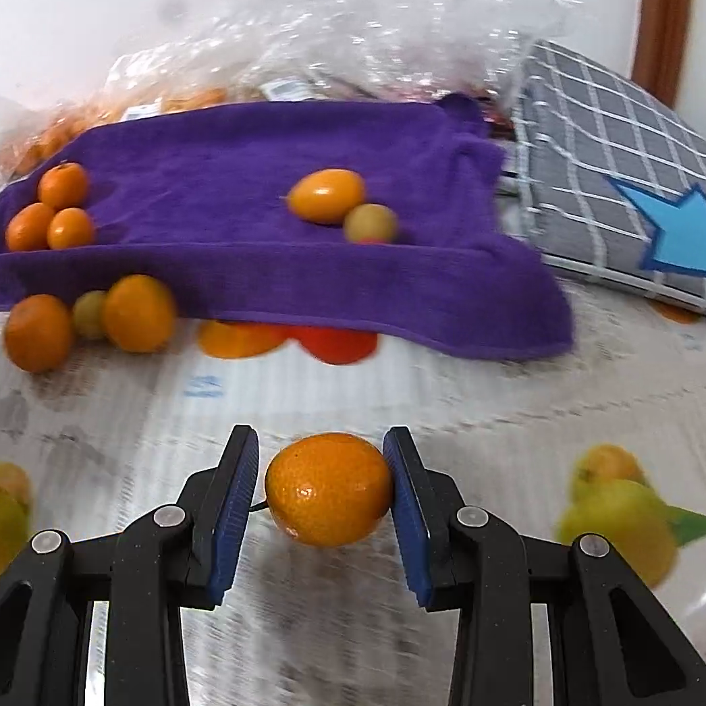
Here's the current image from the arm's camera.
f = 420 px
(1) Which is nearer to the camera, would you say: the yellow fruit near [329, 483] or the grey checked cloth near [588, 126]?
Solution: yellow fruit
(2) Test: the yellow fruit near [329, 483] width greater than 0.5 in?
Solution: yes
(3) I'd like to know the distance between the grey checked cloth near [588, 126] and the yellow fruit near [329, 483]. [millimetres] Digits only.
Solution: 346
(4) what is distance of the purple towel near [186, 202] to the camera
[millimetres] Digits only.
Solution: 259
